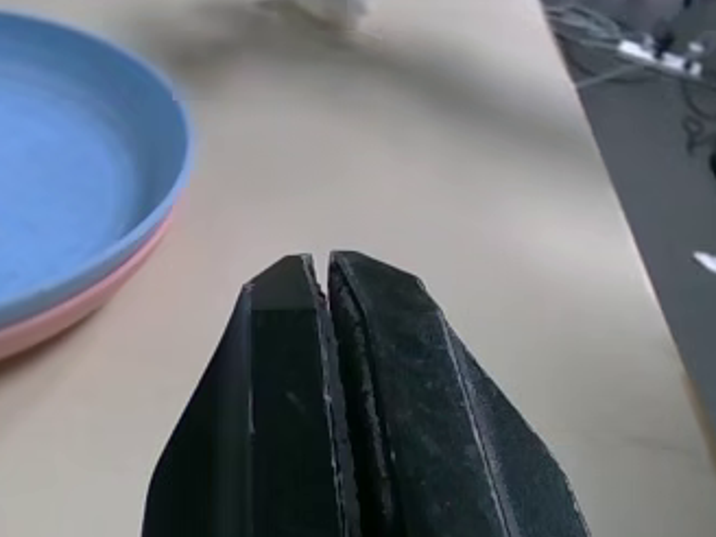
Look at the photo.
The surface at <706, 468> sits 27.1 cm from the camera.
Seen from the camera, of the surface at <354, 29> and the surface at <280, 431> the further one is the surface at <354, 29>.
The surface at <605, 247> appears at a camera distance of 35.0 cm.
distance from the surface at <280, 431> to the surface at <605, 247> is roughly 30.1 cm
From the surface at <706, 468> to the surface at <625, 228> it is 11.8 cm.
A string stretched from the surface at <354, 29> to the surface at <356, 33> would measure 0.6 cm.
By my estimate, the surface at <363, 472> is 6.7 cm from the camera.
By my estimate, the surface at <625, 228> is 36.2 cm from the camera.
